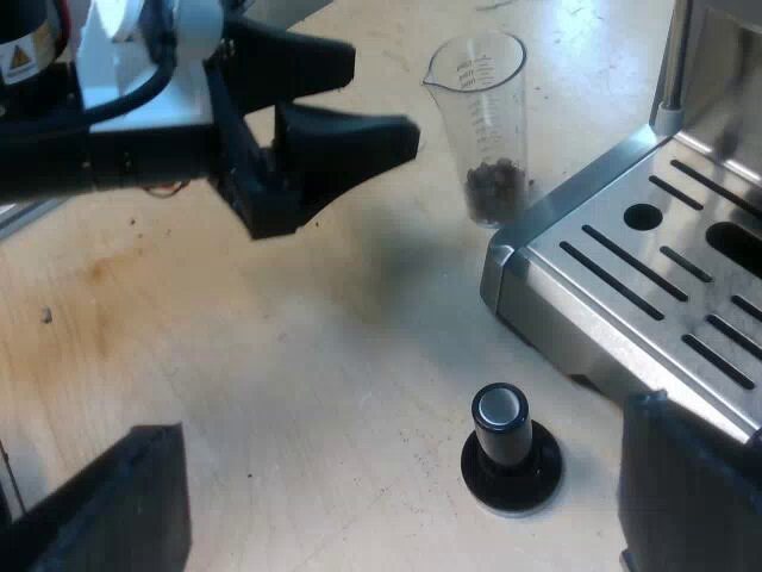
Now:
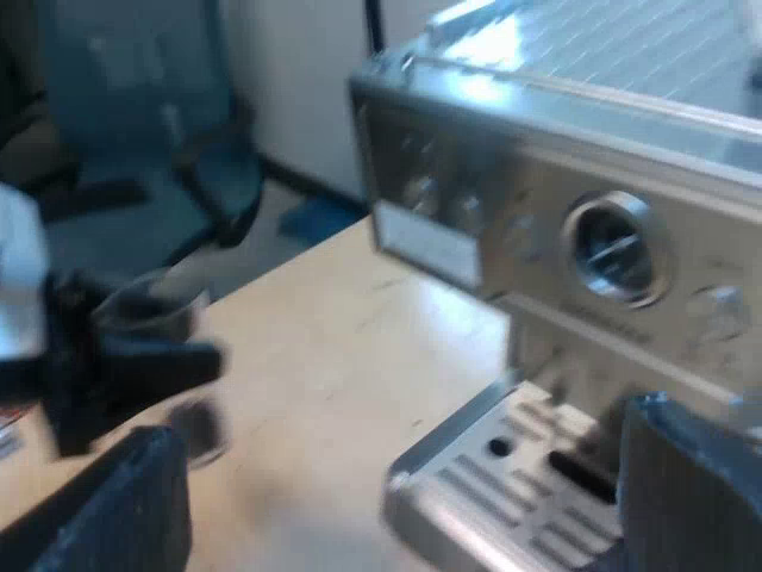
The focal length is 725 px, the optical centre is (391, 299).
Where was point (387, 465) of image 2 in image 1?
[489, 237]
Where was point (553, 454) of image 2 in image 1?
[715, 229]
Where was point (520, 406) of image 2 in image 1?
[671, 165]
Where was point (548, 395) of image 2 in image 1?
[709, 149]
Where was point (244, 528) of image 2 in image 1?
[319, 300]
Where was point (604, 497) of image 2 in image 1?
out of view
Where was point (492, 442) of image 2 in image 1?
[630, 211]
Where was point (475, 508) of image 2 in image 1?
[603, 293]
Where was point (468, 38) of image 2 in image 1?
out of view
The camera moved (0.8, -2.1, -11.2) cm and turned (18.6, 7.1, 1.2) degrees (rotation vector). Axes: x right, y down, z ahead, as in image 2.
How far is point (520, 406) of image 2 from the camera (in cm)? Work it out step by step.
Match in image 1: (671, 165)
Lens distortion: small
Without the rotation = (671, 165) rotated by (-18.6, -7.1, -1.2) degrees = (569, 399)
Parallax in x = 569 - 520 = 49 px
Pixels from centre = 569 - 391 = 178 px
Depth = (focal length * move right - pixels from centre * move ahead) / parallax = (725 * 0.8 - 178 * (-11.2)) / 49 = (580 - (-1993.6)) / 49 = 2573.6 / 49 = 52.5 cm
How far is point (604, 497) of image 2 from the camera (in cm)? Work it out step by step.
Match in image 1: out of view, so can't triangulate
Estimated depth ≈ 46.1 cm
